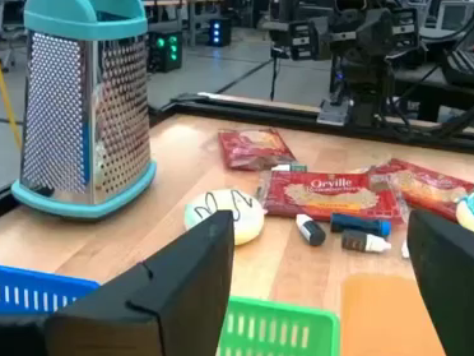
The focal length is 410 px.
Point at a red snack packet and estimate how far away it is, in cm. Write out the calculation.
Location: (317, 194)
Endpoints: (257, 194), (398, 198)
Apparent size = √((398 - 257)² + (198 - 194)²) = 141 px
Actual size ≈ 17.3 cm
Depth = focal length × actual size / apparent size = 410 × 17.3 / 141 = 50.3 cm
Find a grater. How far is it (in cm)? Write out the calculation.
Location: (88, 165)
Endpoints: (27, 80), (145, 89)
Apparent size = √((145 - 27)² + (89 - 80)²) = 118 px
Actual size ≈ 11.4 cm
Depth = focal length × actual size / apparent size = 410 × 11.4 / 118 = 39.6 cm
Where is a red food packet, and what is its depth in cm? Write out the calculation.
Location: (255, 148)
Endpoints: (221, 151), (289, 148)
Apparent size = √((289 - 221)² + (151 - 148)²) = 68 px
Actual size ≈ 10.7 cm
Depth = focal length × actual size / apparent size = 410 × 10.7 / 68 = 64.5 cm
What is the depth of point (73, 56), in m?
0.374
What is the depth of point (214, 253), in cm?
8.5
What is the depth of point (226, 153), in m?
0.629
